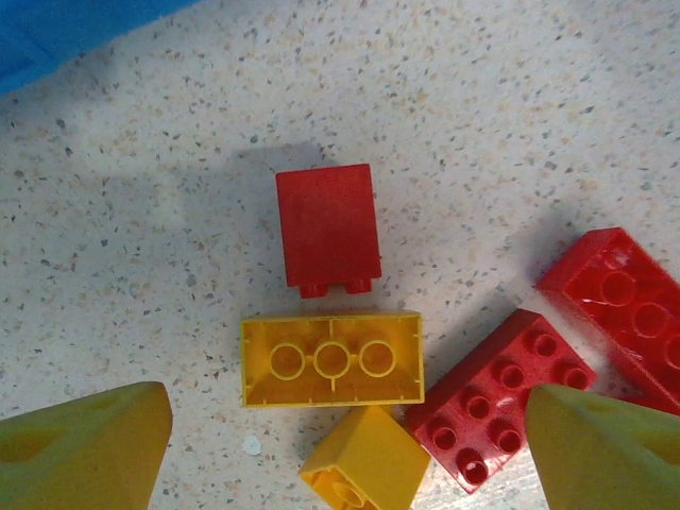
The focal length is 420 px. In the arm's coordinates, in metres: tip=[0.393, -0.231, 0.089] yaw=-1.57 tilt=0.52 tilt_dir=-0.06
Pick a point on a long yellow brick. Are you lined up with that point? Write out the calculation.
Long yellow brick: pixel (332, 360)
Spot straight below the gripper: (341, 359)
Offset right in the picture: about -0.003 m
Offset up in the picture: about -0.001 m
Picture right, in the arm's axes = (cos(yaw), sin(yaw)) = (cos(-1.57), sin(-1.57)) = (0.001, -1.000)
Picture up, in the arm's axes = (-sin(yaw), cos(yaw)) = (1.000, 0.001)
Move = offset right * picture right + offset up * picture up = -0.003 * (0.001, -1.000) + (-0.001) * (1.000, 0.001) = (-0.001, 0.003) m
Goal = tip + move = (0.393, -0.231) + (-0.001, 0.003) = (0.392, -0.228) m
Distance to move = sqrt((-0.001)^2 + 0.003^2) = 0.003 m
Lined up (within 0.02 m)? 0.003 < 0.02, so yes
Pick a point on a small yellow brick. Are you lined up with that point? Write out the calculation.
Small yellow brick: pixel (366, 462)
Spot straight below the gripper: (341, 359)
Offset right in the picture: about 0.008 m
Offset up in the picture: about -0.036 m
Picture right, in the arm's axes = (cos(yaw), sin(yaw)) = (cos(-1.57), sin(-1.57)) = (0.001, -1.000)
Picture up, in the arm's axes = (-sin(yaw), cos(yaw)) = (1.000, 0.001)
Move = offset right * picture right + offset up * picture up = 0.008 * (0.001, -1.000) + (-0.036) * (1.000, 0.001) = (-0.036, -0.008) m
Goal = tip + move = (0.393, -0.231) + (-0.036, -0.008) = (0.357, -0.239) m
Distance to move = sqrt((-0.036)^2 + (-0.008)^2) = 0.037 m
Lined up (within 0.02 m)? 0.037 >= 0.02, so no
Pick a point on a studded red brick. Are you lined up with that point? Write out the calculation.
Studded red brick: pixel (498, 398)
Spot straight below the gripper: (341, 359)
Offset right in the picture: about 0.057 m
Offset up in the picture: about -0.015 m
Picture right, in the arm's axes = (cos(yaw), sin(yaw)) = (cos(-1.57), sin(-1.57)) = (0.001, -1.000)
Picture up, in the arm's axes = (-sin(yaw), cos(yaw)) = (1.000, 0.001)
Move = offset right * picture right + offset up * picture up = 0.057 * (0.001, -1.000) + (-0.015) * (1.000, 0.001) = (-0.015, -0.057) m
Goal = tip + move = (0.393, -0.231) + (-0.015, -0.057) = (0.378, -0.288) m
Distance to move = sqrt((-0.015)^2 + (-0.057)^2) = 0.059 m
Lined up (within 0.02 m)? 0.059 >= 0.02, so no
